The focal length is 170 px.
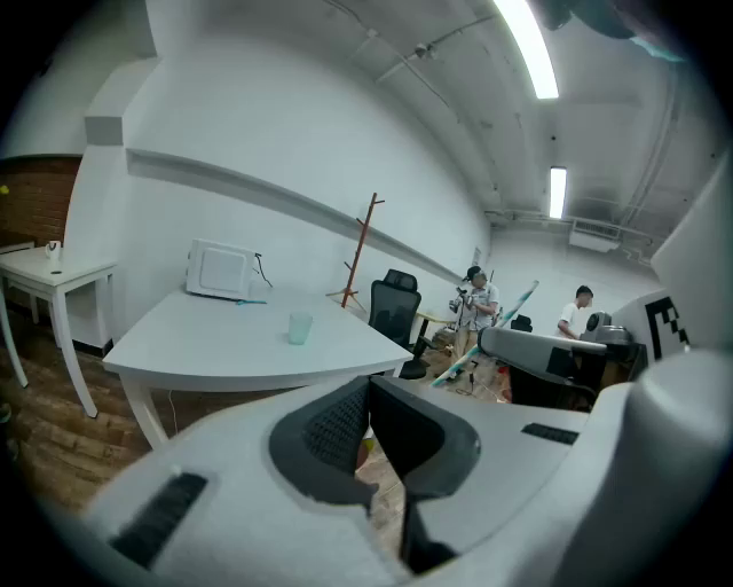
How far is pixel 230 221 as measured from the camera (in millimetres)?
1042

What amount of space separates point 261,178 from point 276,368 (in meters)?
1.258

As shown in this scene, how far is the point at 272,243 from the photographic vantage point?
1274 millimetres

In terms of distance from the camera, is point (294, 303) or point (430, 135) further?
point (430, 135)

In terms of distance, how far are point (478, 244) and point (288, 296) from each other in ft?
12.998

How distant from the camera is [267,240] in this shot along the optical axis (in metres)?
1.246

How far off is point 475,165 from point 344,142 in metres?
2.248

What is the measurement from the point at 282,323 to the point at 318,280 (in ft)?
3.189

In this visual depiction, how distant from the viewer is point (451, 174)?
7.478 feet

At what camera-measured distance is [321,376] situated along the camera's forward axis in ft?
1.545

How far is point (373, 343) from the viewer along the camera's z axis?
30.23 inches

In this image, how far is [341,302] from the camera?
159.1 centimetres

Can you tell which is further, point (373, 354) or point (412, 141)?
point (412, 141)

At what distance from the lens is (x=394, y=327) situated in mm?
1627

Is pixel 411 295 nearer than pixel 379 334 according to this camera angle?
No

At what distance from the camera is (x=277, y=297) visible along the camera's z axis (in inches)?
40.39

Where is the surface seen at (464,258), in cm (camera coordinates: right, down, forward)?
(191.1, -66.8, 308.1)

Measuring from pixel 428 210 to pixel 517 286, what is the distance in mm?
3127

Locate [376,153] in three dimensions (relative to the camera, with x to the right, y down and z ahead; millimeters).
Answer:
(97, -1386, 1441)

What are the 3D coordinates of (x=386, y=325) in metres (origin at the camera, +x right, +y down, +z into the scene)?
(0.191, 0.307, 1.617)

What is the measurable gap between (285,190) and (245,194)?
31.4 centimetres

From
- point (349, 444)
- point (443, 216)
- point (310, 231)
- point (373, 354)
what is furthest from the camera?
point (443, 216)

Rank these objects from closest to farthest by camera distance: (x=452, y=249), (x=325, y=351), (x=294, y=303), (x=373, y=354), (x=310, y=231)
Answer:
(x=325, y=351) < (x=373, y=354) < (x=294, y=303) < (x=310, y=231) < (x=452, y=249)
